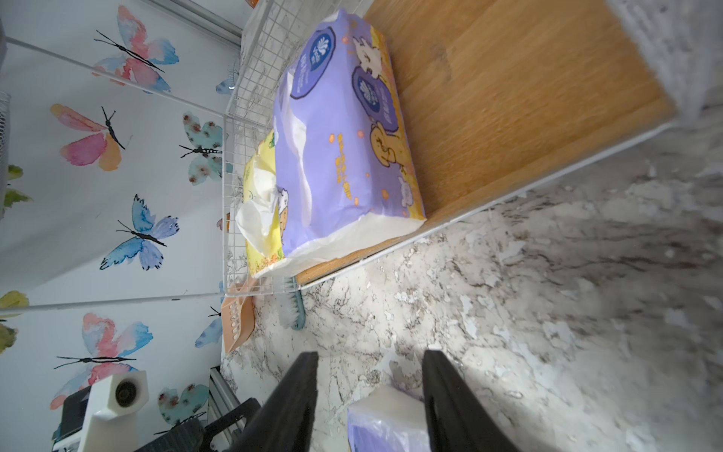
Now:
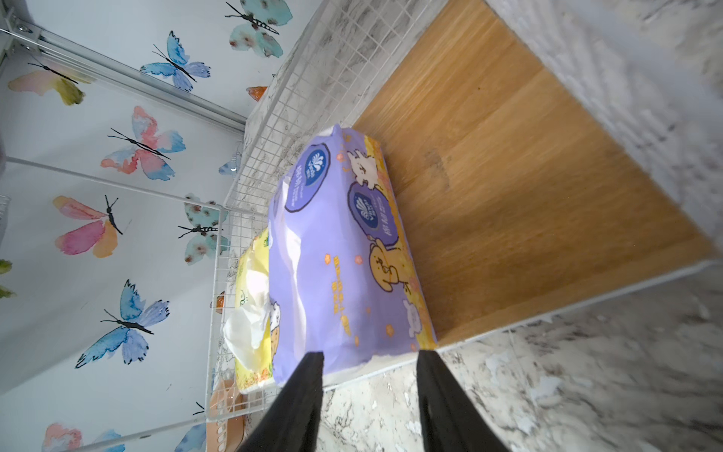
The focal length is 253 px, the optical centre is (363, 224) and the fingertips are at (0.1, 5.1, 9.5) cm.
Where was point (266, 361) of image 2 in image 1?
[275, 248]
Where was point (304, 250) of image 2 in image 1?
[310, 135]
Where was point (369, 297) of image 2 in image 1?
[369, 165]
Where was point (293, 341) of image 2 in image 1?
[300, 216]
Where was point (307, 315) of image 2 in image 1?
[313, 192]
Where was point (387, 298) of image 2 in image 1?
[385, 170]
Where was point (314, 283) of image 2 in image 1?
[319, 162]
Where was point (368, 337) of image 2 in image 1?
[366, 196]
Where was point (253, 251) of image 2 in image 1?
[259, 155]
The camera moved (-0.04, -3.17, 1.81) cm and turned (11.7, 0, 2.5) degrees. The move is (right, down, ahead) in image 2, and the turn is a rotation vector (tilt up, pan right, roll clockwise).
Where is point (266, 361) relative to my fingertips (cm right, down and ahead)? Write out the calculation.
Match in image 1: (275, 248)
Lens distortion: small, but non-square pixels can throw off triangulation
Depth ≈ 18.9 cm
Right of the camera ≈ -7.3 cm
Down from the camera ≈ 9.6 cm
From the fingertips = (right, down, depth) − fingertips = (-7.3, 9.6, 18.9) − (0.1, 5.1, 9.5) = (-7.4, 4.5, 9.4) cm
Would closing now pinch that exact spot? no
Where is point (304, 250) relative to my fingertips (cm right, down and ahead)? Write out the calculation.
Match in image 1: (310, 135)
Lens distortion: small, but non-square pixels can throw off triangulation
Depth ≈ 14.8 cm
Right of the camera = (x − centre x) × depth ÷ focal length = (304 − 363) × 14.8 ÷ 253 = -3.5 cm
Down from the camera = (y − centre y) × depth ÷ focal length = (250 − 224) × 14.8 ÷ 253 = 1.5 cm
From the fingertips = (right, down, depth) − fingertips = (-3.5, 1.5, 14.8) − (0.1, 5.1, 9.5) = (-3.6, -3.6, 5.3) cm
Would closing now pinch that exact spot? no
